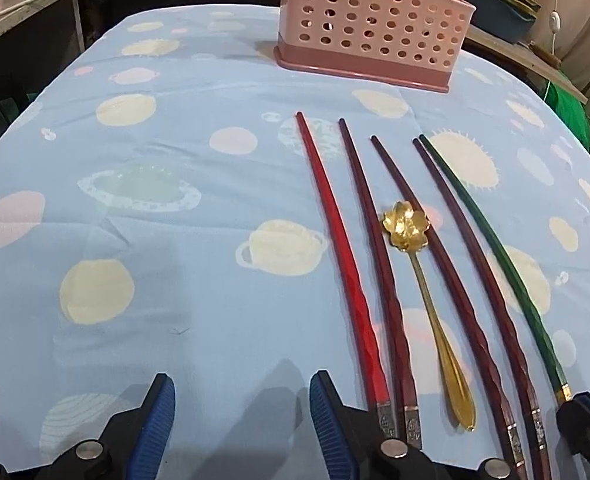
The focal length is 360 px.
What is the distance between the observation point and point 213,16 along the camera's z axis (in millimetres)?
410

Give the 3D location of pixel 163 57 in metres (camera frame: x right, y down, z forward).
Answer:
(-0.118, -0.180, 0.300)

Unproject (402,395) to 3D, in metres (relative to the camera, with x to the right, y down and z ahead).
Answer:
(0.045, 0.060, 0.131)

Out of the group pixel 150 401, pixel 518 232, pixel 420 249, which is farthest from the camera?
pixel 518 232

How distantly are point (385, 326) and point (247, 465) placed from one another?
0.082 m

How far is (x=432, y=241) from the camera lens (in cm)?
18.9

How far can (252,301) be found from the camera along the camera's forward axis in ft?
0.489

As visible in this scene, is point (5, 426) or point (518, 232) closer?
point (5, 426)

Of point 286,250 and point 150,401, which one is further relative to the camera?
point 286,250

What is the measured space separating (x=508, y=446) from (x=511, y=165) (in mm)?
234

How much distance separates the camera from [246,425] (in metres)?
0.116

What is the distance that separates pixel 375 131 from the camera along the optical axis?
25.3cm

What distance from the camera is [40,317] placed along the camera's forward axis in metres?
0.124

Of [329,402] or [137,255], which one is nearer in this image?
[329,402]

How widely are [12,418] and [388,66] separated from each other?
379 millimetres

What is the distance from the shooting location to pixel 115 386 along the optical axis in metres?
0.114

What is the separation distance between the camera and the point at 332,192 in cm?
20.0

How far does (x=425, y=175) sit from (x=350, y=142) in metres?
0.055

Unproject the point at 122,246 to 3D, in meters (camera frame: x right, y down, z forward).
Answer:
(-0.080, 0.002, 0.155)

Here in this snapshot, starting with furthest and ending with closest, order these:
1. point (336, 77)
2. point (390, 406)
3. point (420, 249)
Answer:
point (336, 77)
point (420, 249)
point (390, 406)

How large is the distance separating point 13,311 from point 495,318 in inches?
9.28

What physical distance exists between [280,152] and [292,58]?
0.477 feet

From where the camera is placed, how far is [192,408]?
11.6 cm
